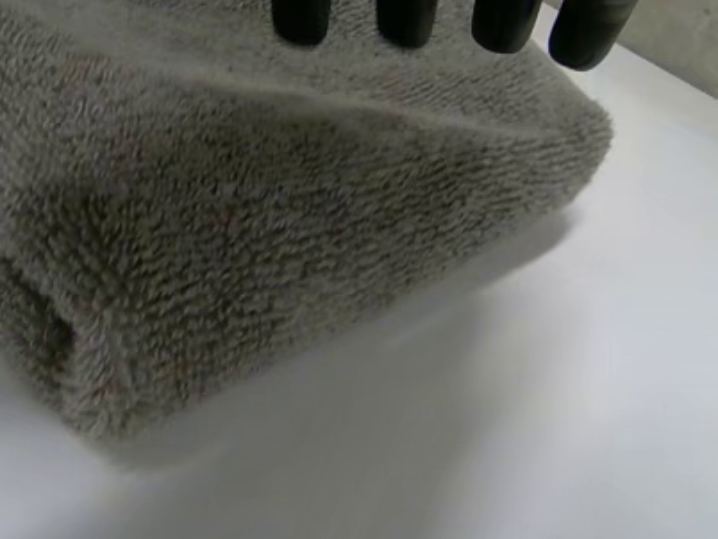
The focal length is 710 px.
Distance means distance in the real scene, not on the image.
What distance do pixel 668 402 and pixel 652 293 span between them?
67 mm

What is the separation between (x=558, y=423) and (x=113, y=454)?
0.180 m

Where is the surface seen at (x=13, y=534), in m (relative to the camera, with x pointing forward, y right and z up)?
(0.209, -0.107, -0.083)

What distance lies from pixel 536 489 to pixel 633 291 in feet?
0.446

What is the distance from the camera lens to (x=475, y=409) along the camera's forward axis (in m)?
0.298

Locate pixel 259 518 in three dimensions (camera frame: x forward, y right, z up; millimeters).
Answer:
(239, -34, -85)

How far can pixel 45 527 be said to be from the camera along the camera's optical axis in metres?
0.214

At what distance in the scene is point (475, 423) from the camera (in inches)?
11.52

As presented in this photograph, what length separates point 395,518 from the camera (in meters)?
0.255

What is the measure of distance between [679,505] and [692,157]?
27.6cm

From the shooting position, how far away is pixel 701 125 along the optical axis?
0.562 m

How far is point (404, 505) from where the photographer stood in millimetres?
259

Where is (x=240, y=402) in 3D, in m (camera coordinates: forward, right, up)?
(0.266, -0.045, -0.051)

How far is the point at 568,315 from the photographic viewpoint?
34.8 cm

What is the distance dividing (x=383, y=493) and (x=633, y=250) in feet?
0.697

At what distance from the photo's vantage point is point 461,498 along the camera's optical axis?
268mm

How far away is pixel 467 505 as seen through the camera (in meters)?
0.267
